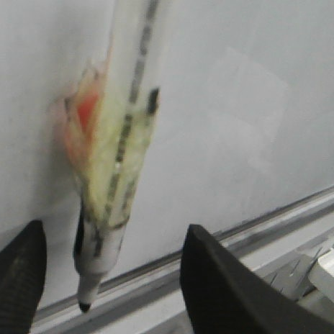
Determine how far the end effector tips are from the pen at column 126, row 133. I need it in cm. Approximately 4.6 centimeters
